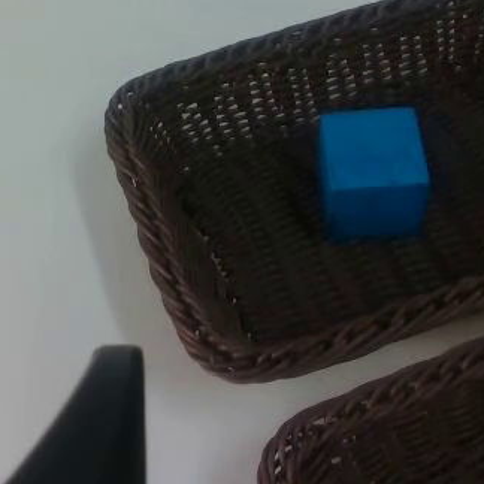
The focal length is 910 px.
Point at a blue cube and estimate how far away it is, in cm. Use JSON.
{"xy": [375, 177], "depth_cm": 46.1}
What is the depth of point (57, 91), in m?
0.603
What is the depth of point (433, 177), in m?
0.523
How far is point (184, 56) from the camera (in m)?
0.613
